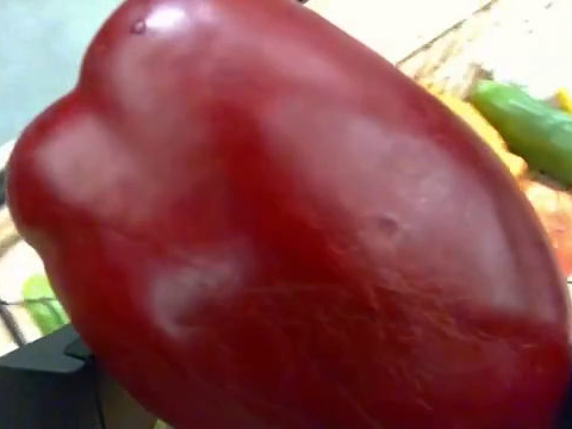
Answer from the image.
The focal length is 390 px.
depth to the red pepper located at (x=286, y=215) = 54 mm
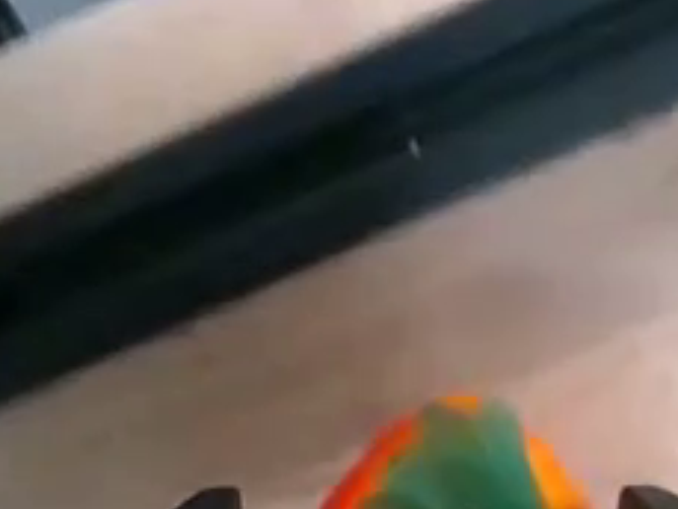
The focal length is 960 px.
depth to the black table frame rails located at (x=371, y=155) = 125 mm
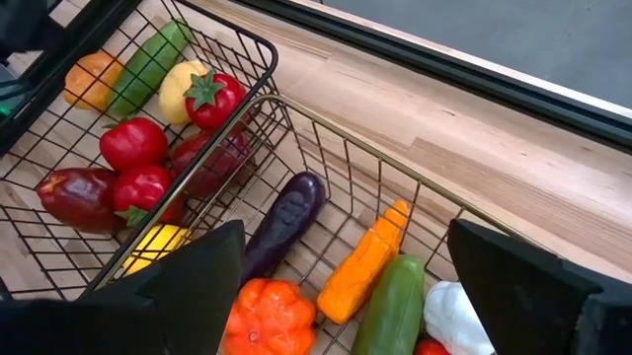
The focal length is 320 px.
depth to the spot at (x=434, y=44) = 367 mm
